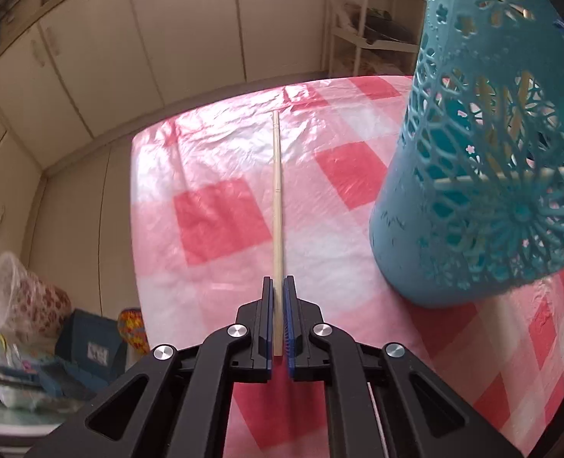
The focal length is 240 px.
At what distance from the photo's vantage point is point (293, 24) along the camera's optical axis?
69.8cm

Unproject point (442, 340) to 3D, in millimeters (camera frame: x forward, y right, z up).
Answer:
(114, 104, -72)

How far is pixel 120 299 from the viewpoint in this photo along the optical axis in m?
0.540

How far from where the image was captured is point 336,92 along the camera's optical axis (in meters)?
0.232

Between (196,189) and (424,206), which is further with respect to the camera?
(196,189)

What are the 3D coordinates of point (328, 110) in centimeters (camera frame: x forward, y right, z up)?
(21.3, 4.7, 11.8)

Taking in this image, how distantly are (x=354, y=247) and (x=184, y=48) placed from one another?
94.6cm

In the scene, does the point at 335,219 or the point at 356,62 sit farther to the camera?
the point at 356,62

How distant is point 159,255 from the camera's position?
0.438ft

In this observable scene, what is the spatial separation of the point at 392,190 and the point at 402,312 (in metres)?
0.074

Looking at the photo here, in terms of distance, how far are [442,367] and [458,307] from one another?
0.142ft

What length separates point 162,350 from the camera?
63mm

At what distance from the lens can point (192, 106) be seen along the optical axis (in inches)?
35.26

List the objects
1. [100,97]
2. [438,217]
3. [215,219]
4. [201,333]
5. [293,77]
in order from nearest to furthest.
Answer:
[438,217], [201,333], [215,219], [100,97], [293,77]

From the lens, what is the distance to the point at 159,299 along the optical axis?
0.120m

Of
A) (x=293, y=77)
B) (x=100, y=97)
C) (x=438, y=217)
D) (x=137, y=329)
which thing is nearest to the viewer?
(x=438, y=217)

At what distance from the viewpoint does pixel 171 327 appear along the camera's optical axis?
0.114m

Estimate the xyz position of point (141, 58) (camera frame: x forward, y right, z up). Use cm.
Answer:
(59.5, -52.3, 63.7)

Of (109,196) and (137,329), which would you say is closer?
(137,329)

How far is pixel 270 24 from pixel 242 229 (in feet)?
3.156

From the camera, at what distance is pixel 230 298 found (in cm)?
12.7

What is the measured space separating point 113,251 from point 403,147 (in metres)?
0.789

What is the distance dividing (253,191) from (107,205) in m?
0.809
